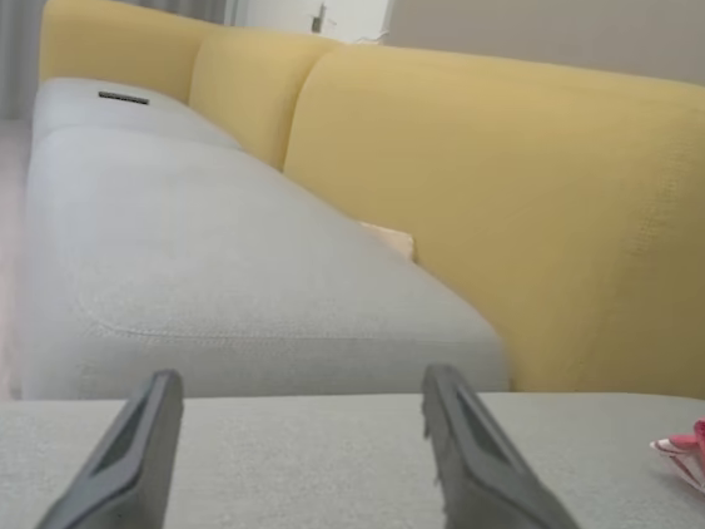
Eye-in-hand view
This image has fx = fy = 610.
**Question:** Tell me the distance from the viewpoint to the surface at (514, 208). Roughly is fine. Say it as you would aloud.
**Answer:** ninety-one centimetres

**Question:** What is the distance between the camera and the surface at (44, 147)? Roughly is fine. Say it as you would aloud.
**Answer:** one hundred thirty-five centimetres

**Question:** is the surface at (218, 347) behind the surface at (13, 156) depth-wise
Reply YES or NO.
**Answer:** NO

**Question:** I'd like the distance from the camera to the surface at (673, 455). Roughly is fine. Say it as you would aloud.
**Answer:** forty-five centimetres

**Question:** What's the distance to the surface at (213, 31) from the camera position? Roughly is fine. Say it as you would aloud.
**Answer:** two hundred sixty-six centimetres

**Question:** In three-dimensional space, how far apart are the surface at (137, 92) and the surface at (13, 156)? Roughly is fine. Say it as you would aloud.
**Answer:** seventy-three centimetres

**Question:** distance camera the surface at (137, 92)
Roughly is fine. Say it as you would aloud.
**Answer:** two hundred eighteen centimetres

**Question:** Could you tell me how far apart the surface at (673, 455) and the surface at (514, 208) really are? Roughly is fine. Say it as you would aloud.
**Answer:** fifty-one centimetres

